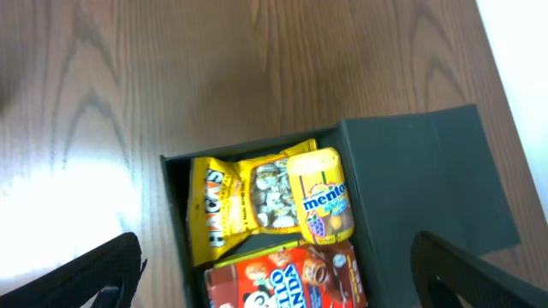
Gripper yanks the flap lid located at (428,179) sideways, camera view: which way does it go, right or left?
Left.

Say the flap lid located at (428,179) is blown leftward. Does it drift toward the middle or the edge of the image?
The middle.

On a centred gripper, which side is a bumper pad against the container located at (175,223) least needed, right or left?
Right.

